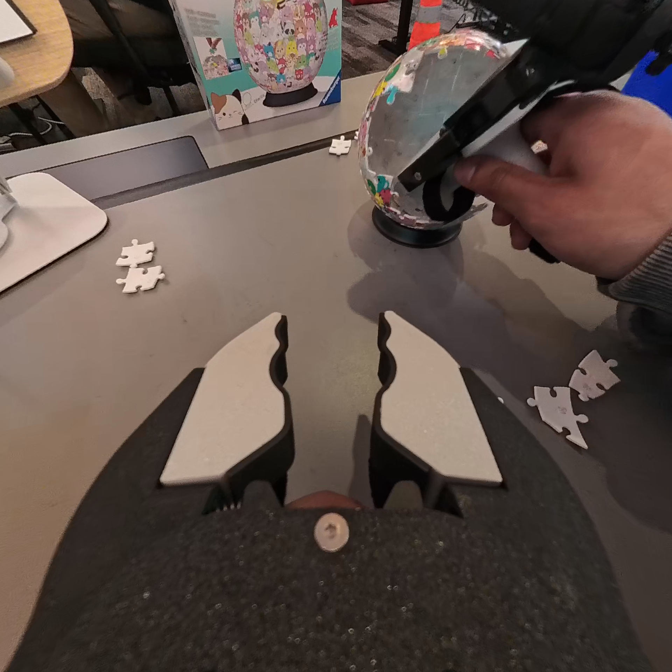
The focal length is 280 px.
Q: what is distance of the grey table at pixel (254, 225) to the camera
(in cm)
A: 29.0cm.
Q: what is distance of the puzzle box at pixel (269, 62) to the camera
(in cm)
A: 35.7cm.
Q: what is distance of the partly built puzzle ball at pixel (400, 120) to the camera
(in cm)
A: 19.5cm.
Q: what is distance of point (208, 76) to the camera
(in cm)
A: 34.1cm.
